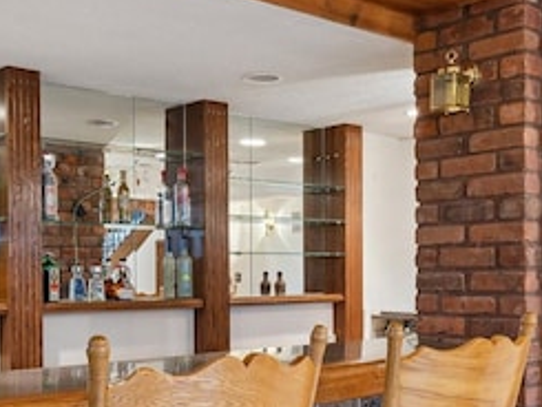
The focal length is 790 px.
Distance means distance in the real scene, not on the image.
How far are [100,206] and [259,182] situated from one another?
1.17 m

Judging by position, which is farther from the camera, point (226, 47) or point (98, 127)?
point (98, 127)

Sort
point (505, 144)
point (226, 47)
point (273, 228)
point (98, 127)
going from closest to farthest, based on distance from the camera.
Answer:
point (505, 144) → point (226, 47) → point (98, 127) → point (273, 228)

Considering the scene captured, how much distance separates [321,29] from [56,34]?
3.17ft

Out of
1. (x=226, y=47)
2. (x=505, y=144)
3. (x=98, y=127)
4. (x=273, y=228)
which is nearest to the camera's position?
(x=505, y=144)

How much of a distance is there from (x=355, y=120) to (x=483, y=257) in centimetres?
239

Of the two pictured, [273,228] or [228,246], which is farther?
[273,228]

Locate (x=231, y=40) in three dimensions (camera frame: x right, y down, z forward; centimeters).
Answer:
(-16, -61, 304)

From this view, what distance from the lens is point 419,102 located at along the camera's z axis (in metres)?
2.91

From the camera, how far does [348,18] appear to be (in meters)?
2.75

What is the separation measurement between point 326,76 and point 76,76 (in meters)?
1.13

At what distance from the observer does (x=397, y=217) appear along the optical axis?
5.62m

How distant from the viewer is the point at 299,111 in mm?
4547

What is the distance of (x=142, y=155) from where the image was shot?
14.0 ft

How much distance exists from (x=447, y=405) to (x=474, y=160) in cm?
130

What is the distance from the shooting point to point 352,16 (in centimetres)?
275

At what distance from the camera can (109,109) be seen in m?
4.08

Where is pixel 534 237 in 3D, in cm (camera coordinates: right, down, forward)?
(83, 12, 258)

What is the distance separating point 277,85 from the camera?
384cm

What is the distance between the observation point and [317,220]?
5.16 m

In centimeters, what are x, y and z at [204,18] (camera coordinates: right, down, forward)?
(-23, -63, 276)

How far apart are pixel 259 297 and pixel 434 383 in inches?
121
